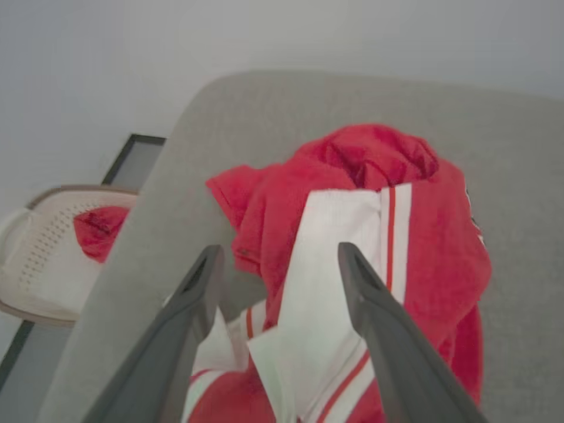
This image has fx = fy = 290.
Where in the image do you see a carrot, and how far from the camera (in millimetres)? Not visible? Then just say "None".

None

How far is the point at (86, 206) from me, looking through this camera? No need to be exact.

Roughly 587 millimetres.

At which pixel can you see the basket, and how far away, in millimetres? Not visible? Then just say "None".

(22, 277), 500 millimetres

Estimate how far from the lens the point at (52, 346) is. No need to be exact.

Roughly 513 millimetres.

